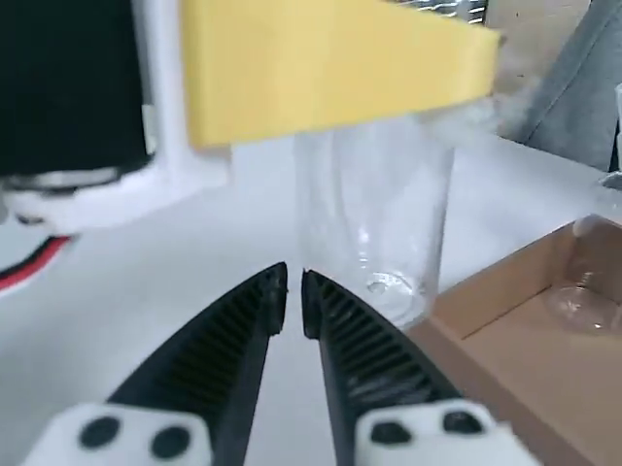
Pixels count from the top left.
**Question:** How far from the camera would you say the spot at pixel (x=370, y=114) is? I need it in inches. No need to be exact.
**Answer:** 3 inches.

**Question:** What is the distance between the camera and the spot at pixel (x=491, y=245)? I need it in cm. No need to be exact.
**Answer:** 38 centimeters.

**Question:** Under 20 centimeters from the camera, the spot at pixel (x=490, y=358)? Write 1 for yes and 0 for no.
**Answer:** 0

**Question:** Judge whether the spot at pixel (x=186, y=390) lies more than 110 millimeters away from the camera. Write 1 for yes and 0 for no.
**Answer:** 0

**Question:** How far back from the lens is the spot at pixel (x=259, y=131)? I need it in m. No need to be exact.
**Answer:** 0.07 meters.

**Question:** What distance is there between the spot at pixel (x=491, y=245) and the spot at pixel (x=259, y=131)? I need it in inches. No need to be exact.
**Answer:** 14 inches.

